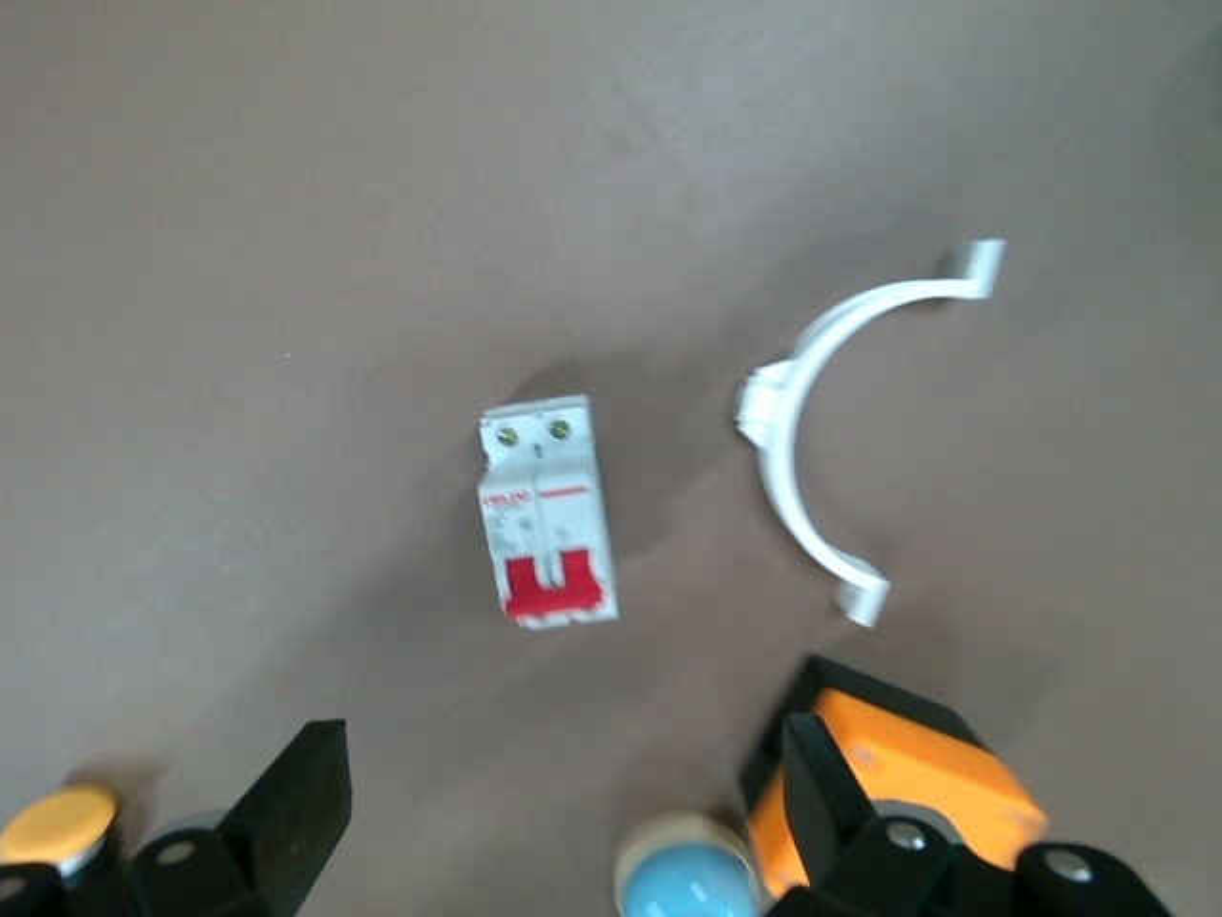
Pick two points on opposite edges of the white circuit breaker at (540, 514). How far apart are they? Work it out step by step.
Actual size ≈ 3.6 cm
Edges: (485, 523), (602, 505)
Apparent size = √((602 − 485)² + (523 − 505)²) = 118 px
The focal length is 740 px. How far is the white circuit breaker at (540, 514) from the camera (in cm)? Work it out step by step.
Depth = focal length × actual size / apparent size = 740 × 3.6 / 118 = 22.6 cm
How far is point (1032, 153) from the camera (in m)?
0.27
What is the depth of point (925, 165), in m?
0.27
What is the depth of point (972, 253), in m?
0.26
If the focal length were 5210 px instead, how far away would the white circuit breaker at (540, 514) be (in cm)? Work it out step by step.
Depth = focal length × actual size / apparent size = 5210 × 3.6 / 118 = 158.9 cm
